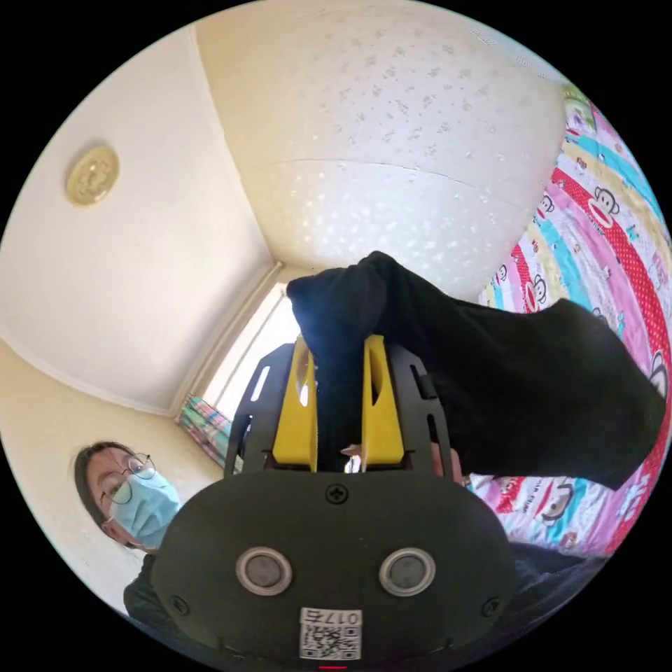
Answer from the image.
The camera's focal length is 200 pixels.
depth to the spot at x=480, y=199 ... 0.7 m.
distance from camera to the spot at x=247, y=306 ... 2.2 m.
greater camera distance (the spot at x=187, y=297, the spot at x=409, y=200) ... The spot at x=187, y=297.
the spot at x=234, y=271 distance to camera ... 1.9 m.
